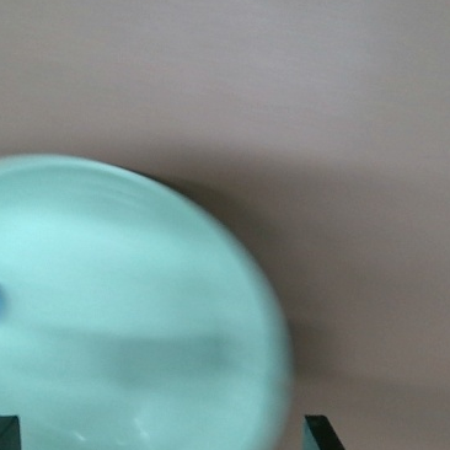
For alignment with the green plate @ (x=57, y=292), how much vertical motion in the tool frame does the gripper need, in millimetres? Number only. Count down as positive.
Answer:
-33
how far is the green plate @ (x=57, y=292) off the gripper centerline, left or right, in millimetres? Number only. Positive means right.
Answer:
-56
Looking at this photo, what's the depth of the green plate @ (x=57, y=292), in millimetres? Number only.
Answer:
232
